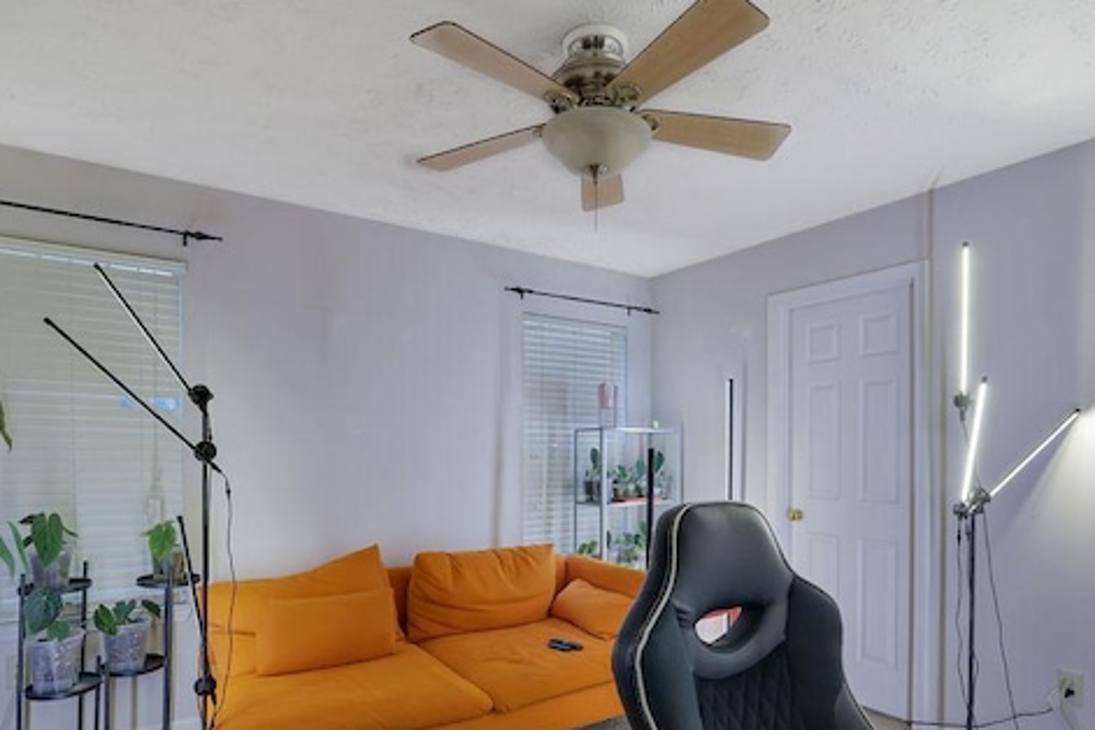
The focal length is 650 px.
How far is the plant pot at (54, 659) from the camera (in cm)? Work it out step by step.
Opposite edges: (54, 637), (54, 696)
Actual size ≈ 22.0 cm
Size in the image = 696 − 637 = 59 px
Distance from the camera = focal length × actual size ÷ size in the image = 650 × 22.0 ÷ 59 = 242.4 cm
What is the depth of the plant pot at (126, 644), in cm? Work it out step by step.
Opposite edges: (128, 622), (128, 675)
Actual size ≈ 21.5 cm
Size in the image = 675 − 622 = 53 px
Distance from the camera = focal length × actual size ÷ size in the image = 650 × 21.5 ÷ 53 = 263.7 cm
